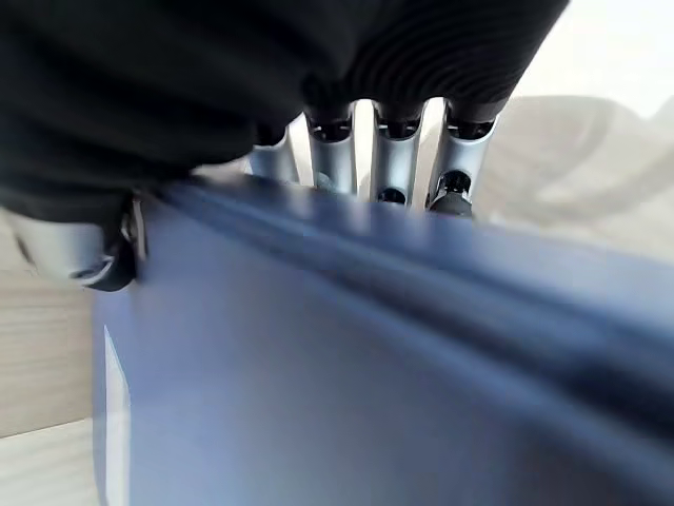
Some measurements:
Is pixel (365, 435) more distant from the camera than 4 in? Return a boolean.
false
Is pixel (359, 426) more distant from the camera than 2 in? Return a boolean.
true
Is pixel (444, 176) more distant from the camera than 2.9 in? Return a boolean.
true
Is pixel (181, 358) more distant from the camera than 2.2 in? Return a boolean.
true
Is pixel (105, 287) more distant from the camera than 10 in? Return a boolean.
false
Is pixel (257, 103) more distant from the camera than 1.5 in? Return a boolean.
true
